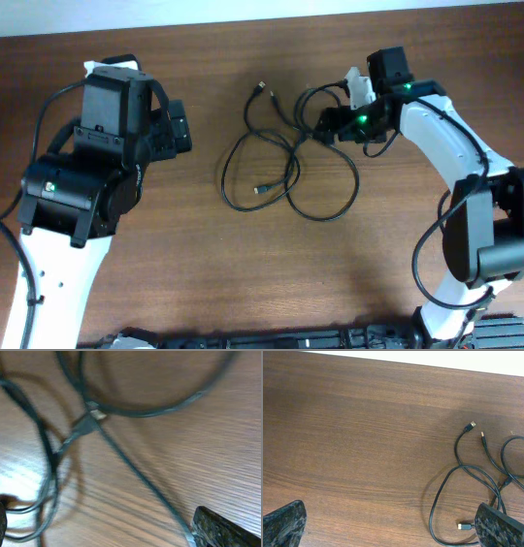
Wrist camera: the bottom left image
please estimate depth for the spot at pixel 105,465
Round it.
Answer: That's 18 centimeters.
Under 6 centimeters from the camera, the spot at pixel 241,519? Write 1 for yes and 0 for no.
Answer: 0
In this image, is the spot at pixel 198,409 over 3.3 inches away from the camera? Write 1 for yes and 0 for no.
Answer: 1
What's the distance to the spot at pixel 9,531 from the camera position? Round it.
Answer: I'd estimate 23 centimeters.
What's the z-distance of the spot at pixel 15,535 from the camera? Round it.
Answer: It's roughly 23 centimeters from the lens.
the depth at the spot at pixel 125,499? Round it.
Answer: The camera is 18 centimeters from the spot at pixel 125,499.
